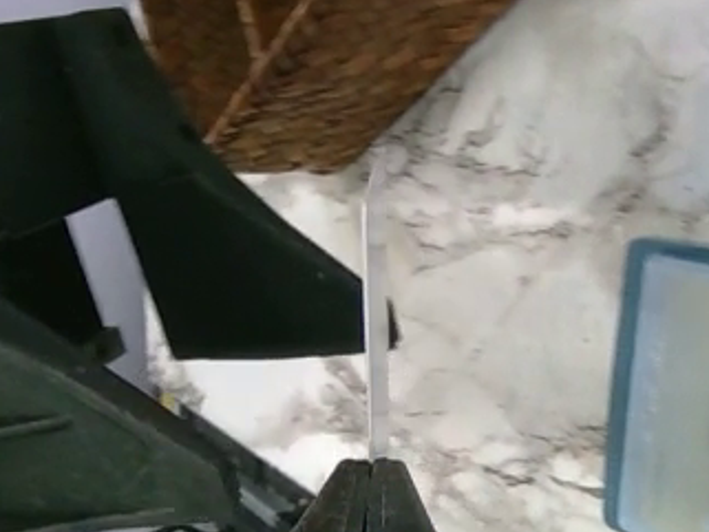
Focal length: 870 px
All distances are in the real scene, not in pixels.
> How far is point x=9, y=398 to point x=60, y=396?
1.2 centimeters
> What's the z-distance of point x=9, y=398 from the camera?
16.8 centimeters
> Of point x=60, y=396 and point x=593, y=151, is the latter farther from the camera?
yes
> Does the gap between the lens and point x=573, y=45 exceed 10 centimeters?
yes
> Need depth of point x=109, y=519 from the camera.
16.8 centimeters
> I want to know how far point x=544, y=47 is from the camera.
31.8 centimeters
